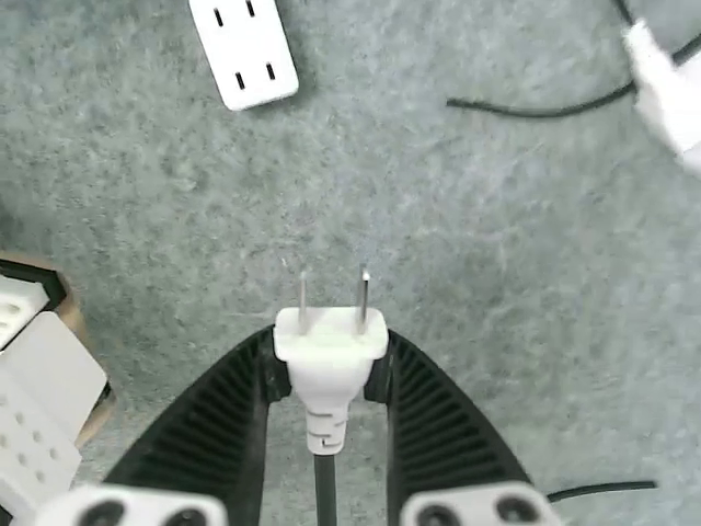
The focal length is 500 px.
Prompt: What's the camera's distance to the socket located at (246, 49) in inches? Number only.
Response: 7.7

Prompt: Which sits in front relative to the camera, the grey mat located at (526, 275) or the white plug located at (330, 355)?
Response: white plug

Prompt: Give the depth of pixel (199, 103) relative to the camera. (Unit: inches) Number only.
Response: 8.5

